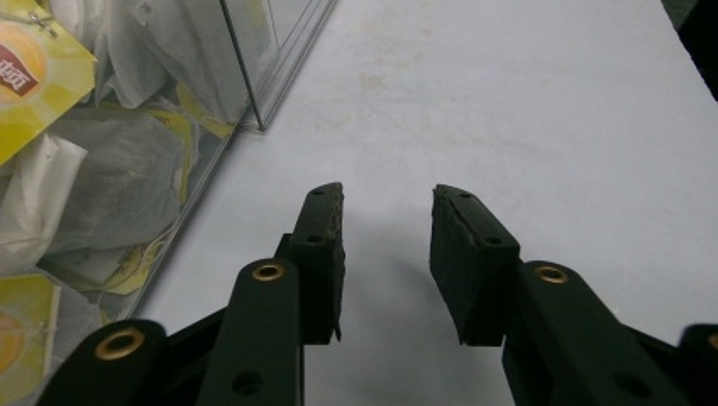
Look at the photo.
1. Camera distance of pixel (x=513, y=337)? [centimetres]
7.0
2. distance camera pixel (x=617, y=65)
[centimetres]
17.5
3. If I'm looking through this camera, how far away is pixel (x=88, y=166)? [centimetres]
9.1
